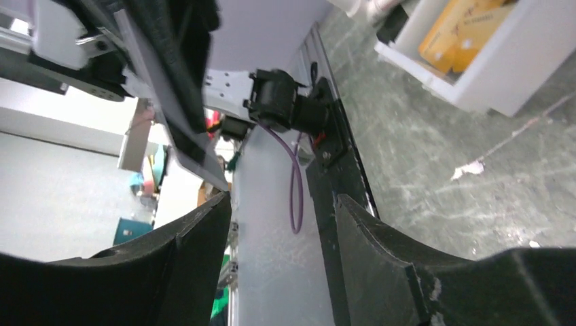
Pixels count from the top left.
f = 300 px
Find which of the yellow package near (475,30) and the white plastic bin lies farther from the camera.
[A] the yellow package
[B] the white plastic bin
[A]
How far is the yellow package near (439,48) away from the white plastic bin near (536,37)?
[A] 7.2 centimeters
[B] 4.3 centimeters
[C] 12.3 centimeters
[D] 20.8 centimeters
[C]
